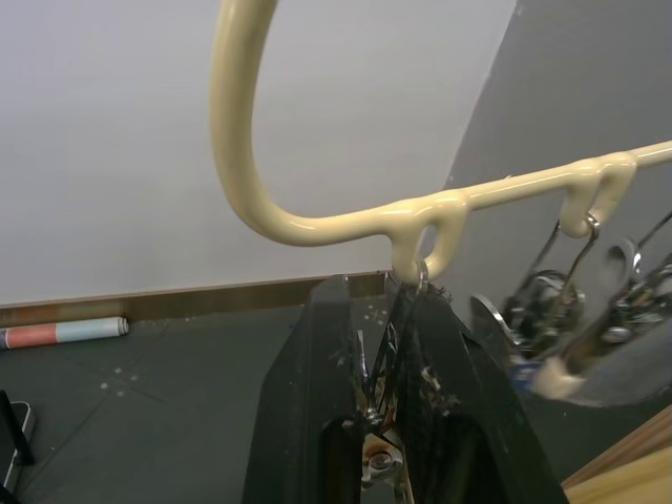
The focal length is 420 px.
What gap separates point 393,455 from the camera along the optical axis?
0.262ft

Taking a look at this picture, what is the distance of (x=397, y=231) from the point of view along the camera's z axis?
81mm

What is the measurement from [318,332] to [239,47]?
46 millimetres

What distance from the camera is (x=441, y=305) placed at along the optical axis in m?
0.080

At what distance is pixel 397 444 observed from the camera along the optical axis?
0.258 ft

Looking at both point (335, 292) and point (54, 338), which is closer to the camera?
point (335, 292)

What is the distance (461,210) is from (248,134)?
45 millimetres

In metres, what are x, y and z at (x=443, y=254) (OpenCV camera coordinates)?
(0.023, 0.001, 0.086)

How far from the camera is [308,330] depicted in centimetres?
7.3

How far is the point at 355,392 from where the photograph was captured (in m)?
0.061

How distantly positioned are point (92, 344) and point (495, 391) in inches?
42.06

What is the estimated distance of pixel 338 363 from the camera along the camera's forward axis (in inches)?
2.58

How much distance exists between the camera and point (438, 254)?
3.41 inches

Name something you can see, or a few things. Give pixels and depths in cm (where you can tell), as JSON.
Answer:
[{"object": "cream clip hanger", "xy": [316, 222]}, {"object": "metal clip", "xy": [383, 358], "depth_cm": 8.2}]

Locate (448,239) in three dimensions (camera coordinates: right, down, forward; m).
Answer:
(0.024, -0.002, 0.085)

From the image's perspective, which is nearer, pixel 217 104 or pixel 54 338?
pixel 217 104

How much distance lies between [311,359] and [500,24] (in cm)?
93.2

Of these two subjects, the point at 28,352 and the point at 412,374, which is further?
the point at 28,352
